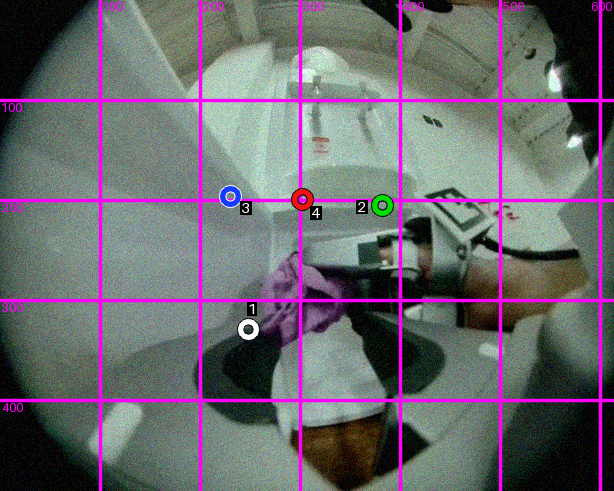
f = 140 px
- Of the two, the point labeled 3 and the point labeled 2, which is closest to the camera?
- the point labeled 3
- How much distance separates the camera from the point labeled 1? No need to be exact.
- 8 cm
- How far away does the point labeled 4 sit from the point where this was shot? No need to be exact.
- 20 cm
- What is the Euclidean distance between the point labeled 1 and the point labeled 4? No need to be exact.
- 17 cm
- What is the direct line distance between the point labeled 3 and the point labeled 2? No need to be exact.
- 20 cm
